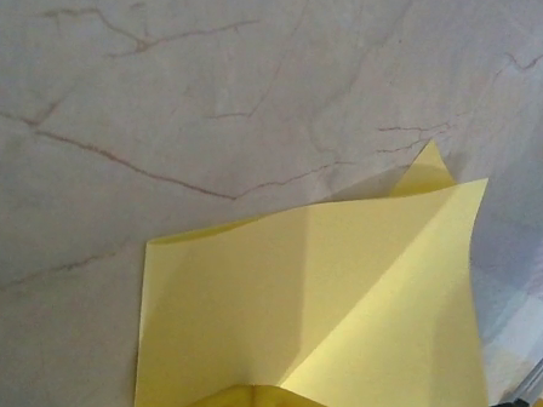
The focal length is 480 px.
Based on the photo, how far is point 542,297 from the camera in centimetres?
31.6

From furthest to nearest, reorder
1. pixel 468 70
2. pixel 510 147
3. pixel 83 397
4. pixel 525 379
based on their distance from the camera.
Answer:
1. pixel 525 379
2. pixel 510 147
3. pixel 468 70
4. pixel 83 397

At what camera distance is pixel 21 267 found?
0.162ft

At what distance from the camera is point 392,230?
0.106 meters

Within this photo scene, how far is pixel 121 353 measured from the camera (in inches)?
2.52

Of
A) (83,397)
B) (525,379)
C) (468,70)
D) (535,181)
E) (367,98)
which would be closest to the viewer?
(83,397)

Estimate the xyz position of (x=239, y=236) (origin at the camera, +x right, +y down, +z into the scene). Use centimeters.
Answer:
(-0.5, 0.5, 7.3)

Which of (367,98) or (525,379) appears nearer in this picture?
(367,98)

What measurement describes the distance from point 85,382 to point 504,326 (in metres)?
0.254

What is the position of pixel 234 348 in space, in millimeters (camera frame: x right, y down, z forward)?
(-6, 25, 81)

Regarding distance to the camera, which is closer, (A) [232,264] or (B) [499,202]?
(A) [232,264]

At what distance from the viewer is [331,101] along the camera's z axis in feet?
0.258

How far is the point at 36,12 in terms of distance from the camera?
43mm

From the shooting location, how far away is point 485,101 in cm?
12.5

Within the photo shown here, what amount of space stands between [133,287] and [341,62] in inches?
1.84

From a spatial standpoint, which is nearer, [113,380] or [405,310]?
[113,380]

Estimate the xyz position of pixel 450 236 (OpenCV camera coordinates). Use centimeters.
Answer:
(4.7, 0.9, 12.7)

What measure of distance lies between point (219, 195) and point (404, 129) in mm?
49

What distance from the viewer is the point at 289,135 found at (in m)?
0.074

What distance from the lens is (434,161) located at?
0.374 feet

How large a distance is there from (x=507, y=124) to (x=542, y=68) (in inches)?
0.87

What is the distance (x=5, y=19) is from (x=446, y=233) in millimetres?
112

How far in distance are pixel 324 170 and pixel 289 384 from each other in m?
0.045
